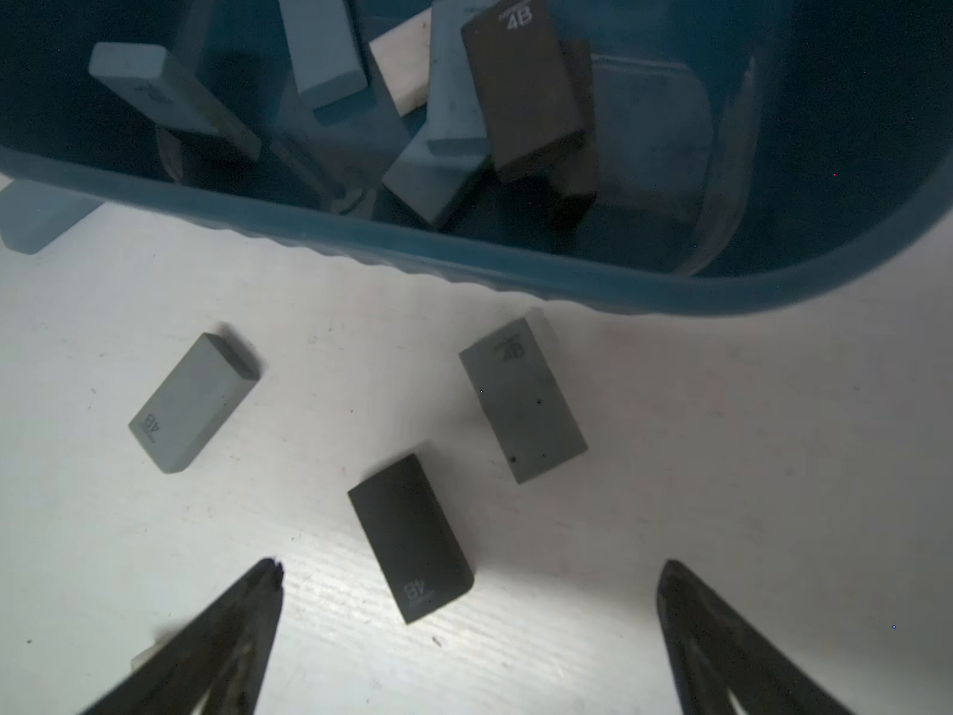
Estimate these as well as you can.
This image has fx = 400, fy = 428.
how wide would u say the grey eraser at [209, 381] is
~2.6 cm
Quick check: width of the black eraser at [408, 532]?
~2.6 cm
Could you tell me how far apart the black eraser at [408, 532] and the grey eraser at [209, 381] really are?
~8.9 cm
